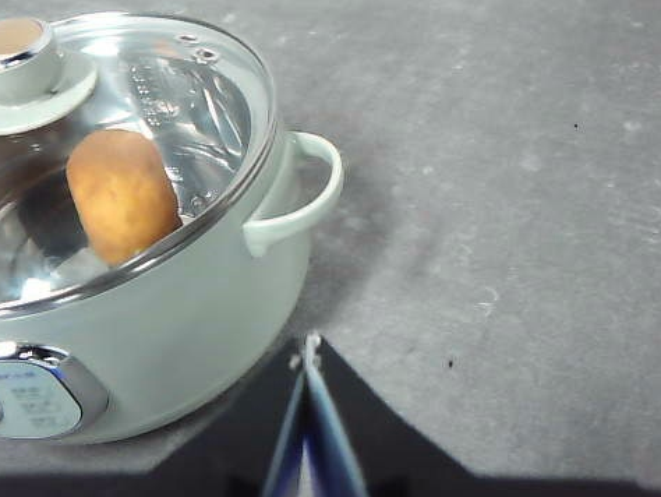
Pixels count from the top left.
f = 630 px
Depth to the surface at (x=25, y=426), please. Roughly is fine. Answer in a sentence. Its depth is about 30 centimeters.
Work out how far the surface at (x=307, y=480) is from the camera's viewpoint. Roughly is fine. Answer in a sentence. It's about 33 centimeters away.
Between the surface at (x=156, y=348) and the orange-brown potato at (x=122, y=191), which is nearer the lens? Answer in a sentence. The surface at (x=156, y=348) is closer to the camera.
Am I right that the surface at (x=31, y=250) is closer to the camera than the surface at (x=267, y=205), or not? No
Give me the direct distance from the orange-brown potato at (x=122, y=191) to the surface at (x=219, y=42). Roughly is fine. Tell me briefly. Estimated: 11 centimeters.
